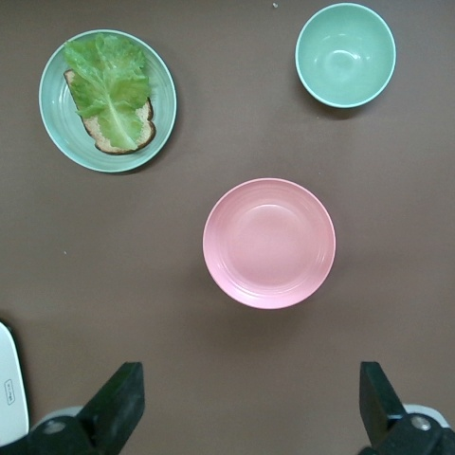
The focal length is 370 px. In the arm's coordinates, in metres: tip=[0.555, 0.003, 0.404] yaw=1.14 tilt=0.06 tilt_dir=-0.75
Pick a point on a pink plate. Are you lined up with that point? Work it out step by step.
Pink plate: pixel (269, 242)
Where the gripper would land: (274, 233)
Gap right in the image ≈ -0.008 m
Gap up in the image ≈ -0.014 m
Image right, in the arm's axes = (cos(yaw), sin(yaw)) = (cos(1.14), sin(1.14)) = (0.418, 0.909)
Image up, in the arm's axes = (-sin(yaw), cos(yaw)) = (-0.909, 0.418)
Move = gap right × image right + gap up × image up = -0.008 × (0.418, 0.909) + (-0.014) × (-0.909, 0.418) = (0.009, -0.013) m
Goal = tip + move = (0.555, 0.003) + (0.009, -0.013) = (0.564, -0.010) m
Length of the move = √(0.009² + (-0.013)²) = 0.016 m
Lined up (within 0.02 m)? 0.016 < 0.02, so yes
